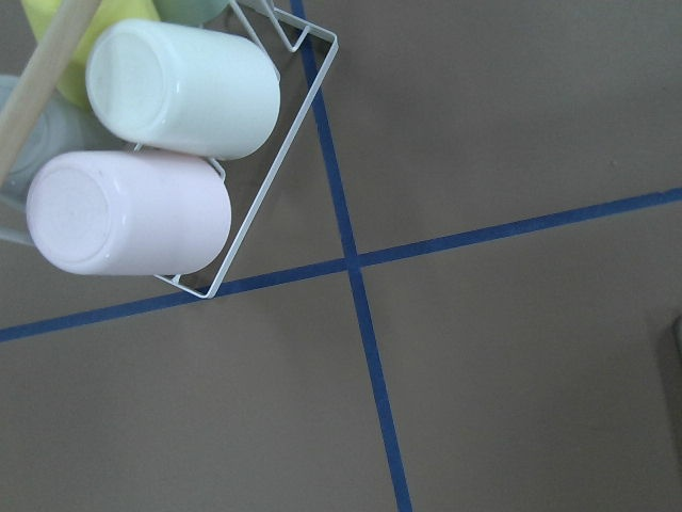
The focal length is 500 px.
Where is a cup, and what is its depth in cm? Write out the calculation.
Location: (110, 212)
Edges: (128, 153), (128, 274)
Size in the image = 274 - 153 = 121 px
True size ≈ 6.1 cm
Depth = focal length × true size / size in the image = 500 × 6.1 / 121 = 25.2 cm
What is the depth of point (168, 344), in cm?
37.9
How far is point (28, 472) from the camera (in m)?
0.38
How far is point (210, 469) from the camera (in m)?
0.37
